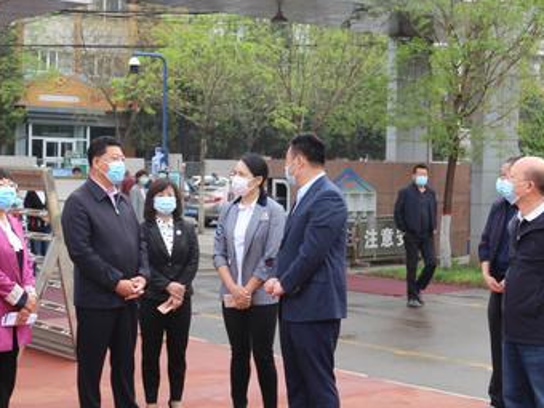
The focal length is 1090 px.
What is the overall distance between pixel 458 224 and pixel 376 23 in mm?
4896

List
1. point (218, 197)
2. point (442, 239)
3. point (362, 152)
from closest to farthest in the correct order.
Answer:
point (442, 239)
point (218, 197)
point (362, 152)

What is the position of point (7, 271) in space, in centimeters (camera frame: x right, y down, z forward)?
(-161, 41, 654)

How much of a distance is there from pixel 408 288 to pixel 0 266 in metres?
9.86

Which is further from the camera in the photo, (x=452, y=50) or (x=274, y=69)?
(x=274, y=69)

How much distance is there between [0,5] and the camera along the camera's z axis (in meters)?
12.2

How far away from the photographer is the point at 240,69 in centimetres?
3648

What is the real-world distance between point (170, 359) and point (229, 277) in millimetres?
849

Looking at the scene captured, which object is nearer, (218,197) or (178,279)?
(178,279)

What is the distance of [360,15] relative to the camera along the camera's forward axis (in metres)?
20.1

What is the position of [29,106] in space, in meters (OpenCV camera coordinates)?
(-11.65, -4.70, 51.81)

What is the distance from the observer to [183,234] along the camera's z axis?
796cm

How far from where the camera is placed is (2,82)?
46168 mm

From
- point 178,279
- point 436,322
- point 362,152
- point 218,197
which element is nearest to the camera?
point 178,279

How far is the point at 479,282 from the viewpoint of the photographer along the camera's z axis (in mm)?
18382

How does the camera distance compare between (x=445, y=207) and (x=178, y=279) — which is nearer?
(x=178, y=279)

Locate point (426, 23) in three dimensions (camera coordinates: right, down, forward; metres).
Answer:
(2.78, -3.27, 20.01)

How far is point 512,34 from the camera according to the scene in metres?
19.5

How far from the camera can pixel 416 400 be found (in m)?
9.07

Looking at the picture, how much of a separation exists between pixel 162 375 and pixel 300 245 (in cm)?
341

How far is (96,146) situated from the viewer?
7258 millimetres

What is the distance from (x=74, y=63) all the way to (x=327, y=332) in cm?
3953

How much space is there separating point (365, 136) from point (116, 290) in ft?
134
